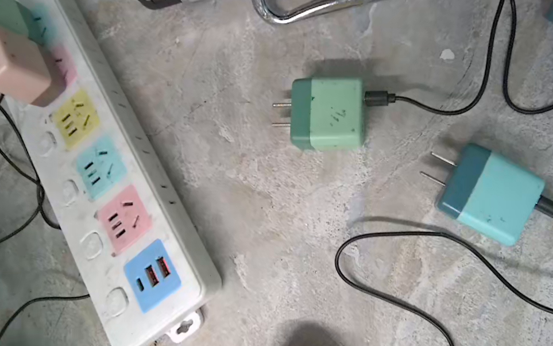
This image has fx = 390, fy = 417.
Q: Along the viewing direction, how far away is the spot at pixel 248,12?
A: 0.300 meters
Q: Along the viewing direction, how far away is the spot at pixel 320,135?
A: 0.244 meters
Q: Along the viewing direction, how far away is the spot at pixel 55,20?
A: 0.313 meters
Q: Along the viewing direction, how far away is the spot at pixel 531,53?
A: 0.240 meters
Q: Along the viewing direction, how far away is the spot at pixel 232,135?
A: 0.290 meters
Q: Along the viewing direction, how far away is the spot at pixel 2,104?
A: 0.358 meters
